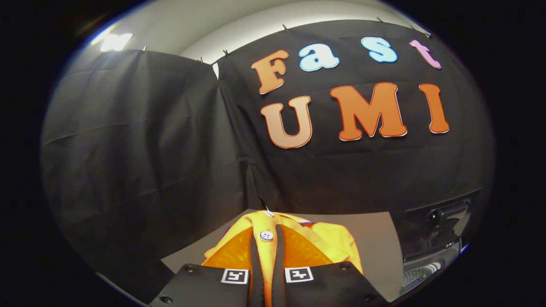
How far does the camera sit from the grey table located at (x=374, y=253)?
A) 4.5 inches
B) 6.8 inches
B) 6.8 inches
In three-dimensional space, how far apart are the grey table located at (x=374, y=253) and point (x=371, y=252)?
0.3 inches
Say the depth of point (x=325, y=96).
A) 17.0 inches
B) 29.6 inches
C) 51.5 inches
D) 89.7 inches
B) 29.6 inches
I'm trying to figure out how much farther back point (x=243, y=97) is than point (x=216, y=157). Any idea?
A) 29.3 inches
B) 6.1 inches
C) 13.3 inches
B) 6.1 inches
Say the depth of point (x=223, y=154).
A) 18.8 inches
B) 35.9 inches
B) 35.9 inches
